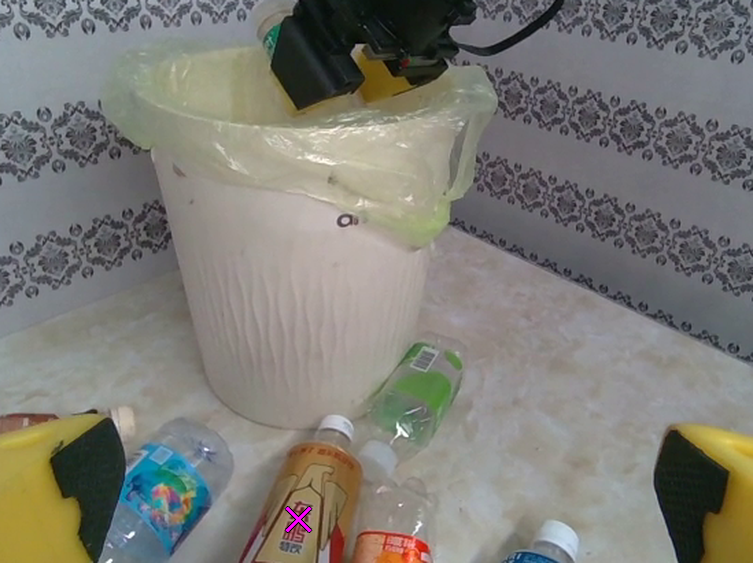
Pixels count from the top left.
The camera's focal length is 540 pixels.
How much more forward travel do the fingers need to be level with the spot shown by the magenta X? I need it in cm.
17.4 centimeters
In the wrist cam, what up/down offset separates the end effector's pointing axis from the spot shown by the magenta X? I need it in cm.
24.8 centimeters down
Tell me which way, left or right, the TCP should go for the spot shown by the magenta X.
Left
